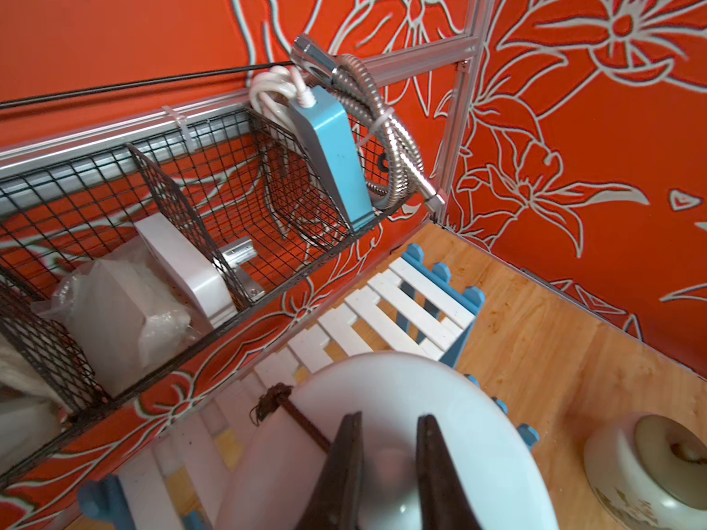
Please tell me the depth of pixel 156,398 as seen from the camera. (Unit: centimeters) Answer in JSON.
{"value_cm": 46.4}

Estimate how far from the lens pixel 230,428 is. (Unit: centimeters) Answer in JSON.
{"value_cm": 23.9}

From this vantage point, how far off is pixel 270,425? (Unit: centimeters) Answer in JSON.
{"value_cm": 10.9}

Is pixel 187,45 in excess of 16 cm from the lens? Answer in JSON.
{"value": true}

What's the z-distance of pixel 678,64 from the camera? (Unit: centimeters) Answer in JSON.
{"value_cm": 39.7}

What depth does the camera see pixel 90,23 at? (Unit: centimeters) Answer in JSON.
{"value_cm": 24.5}

